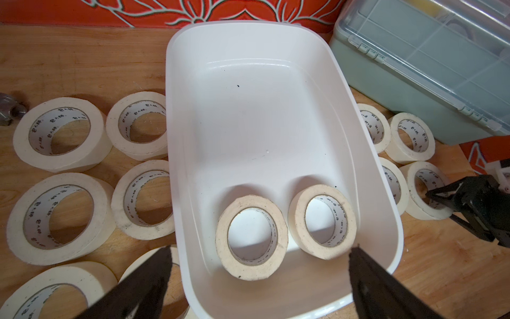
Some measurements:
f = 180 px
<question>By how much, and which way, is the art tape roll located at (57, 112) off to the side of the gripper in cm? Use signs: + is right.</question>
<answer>-33.4</answer>
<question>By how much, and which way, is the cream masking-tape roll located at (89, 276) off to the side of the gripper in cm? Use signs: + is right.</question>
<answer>-21.8</answer>
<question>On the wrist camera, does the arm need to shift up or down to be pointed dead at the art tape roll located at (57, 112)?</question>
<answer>up</answer>
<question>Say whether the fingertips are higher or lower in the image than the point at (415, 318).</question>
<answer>higher</answer>
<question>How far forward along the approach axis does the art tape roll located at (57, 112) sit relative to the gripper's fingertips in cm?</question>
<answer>23.3</answer>
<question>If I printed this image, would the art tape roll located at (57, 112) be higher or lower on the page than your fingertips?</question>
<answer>higher</answer>
